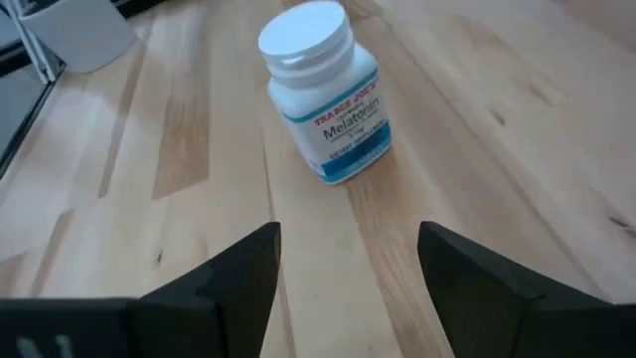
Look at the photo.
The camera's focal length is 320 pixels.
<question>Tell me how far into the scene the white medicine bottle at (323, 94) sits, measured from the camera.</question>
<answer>about 141 millimetres</answer>
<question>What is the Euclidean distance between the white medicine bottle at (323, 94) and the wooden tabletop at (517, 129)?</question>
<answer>about 109 millimetres</answer>
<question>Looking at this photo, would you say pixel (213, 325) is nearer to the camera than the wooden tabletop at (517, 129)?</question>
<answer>yes</answer>
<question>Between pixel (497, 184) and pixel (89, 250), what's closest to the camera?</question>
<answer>pixel (497, 184)</answer>
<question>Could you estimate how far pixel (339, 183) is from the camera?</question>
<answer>about 188 millimetres</answer>
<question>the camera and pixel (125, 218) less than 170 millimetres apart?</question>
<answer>no</answer>
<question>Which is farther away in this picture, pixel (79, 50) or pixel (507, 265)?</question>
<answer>pixel (79, 50)</answer>
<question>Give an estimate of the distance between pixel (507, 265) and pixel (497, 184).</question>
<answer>about 99 millimetres</answer>
